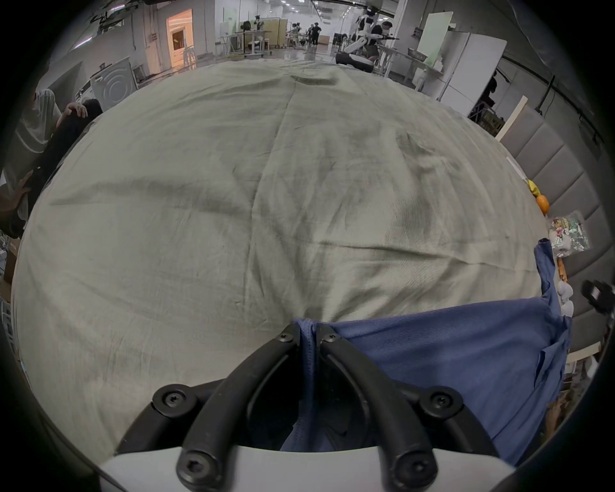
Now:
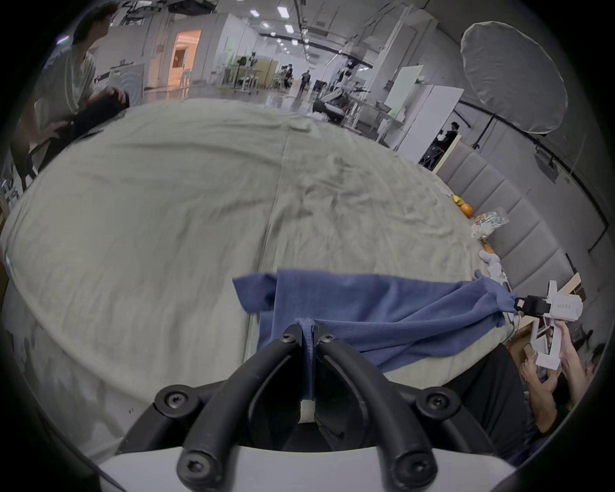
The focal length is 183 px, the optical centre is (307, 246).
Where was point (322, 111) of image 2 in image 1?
[348, 63]
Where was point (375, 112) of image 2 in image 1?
[408, 61]
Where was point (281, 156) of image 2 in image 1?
[258, 160]
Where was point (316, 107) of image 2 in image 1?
[340, 60]
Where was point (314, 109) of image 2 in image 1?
[338, 61]
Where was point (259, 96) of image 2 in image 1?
[274, 56]
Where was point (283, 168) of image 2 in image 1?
[258, 208]
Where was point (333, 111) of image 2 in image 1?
[360, 62]
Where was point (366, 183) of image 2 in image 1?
[453, 199]
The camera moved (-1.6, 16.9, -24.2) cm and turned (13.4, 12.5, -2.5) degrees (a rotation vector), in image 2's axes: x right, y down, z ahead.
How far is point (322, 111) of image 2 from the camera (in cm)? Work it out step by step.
In image 1: (348, 63)
Lens distortion: too large to triangulate
Depth by eye ≈ 311.6 cm
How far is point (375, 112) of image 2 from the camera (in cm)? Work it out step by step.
In image 1: (408, 61)
Lens distortion: too large to triangulate
Depth by eye ≈ 387.5 cm
